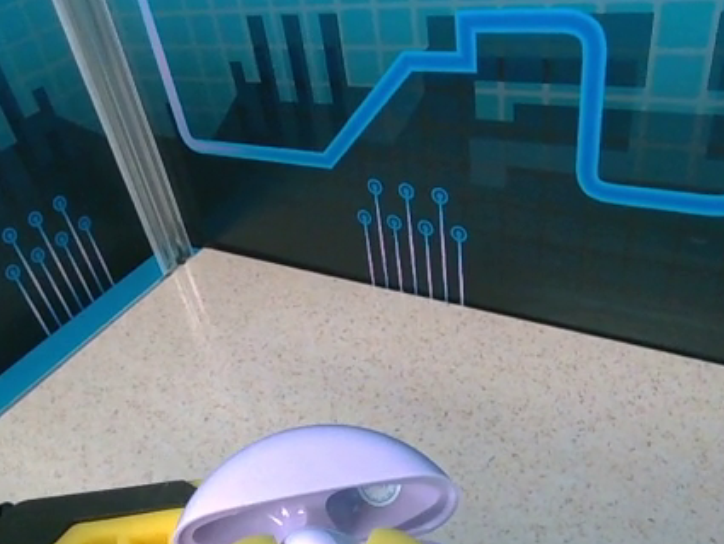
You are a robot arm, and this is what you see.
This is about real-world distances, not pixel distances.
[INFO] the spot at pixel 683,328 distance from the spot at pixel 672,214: 113 mm
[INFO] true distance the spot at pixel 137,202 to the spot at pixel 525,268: 512 mm
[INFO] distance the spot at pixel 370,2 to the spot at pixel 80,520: 558 mm
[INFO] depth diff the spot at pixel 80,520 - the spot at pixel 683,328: -487 mm
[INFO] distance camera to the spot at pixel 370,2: 599 mm
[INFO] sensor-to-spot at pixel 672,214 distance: 558 mm
